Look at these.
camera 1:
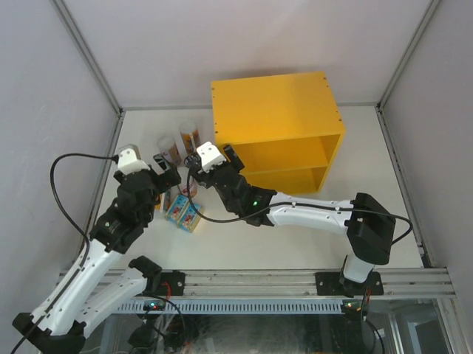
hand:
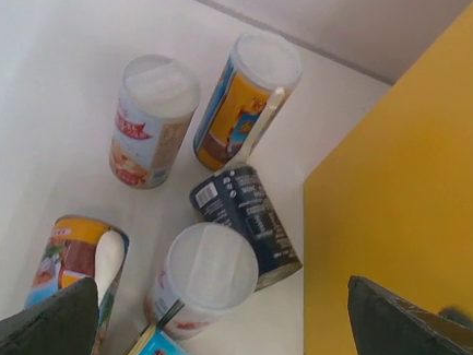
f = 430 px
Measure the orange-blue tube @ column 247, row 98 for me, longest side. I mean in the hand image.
152 mm
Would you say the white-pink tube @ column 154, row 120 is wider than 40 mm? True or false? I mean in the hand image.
True
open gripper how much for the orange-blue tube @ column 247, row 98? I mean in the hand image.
61 mm
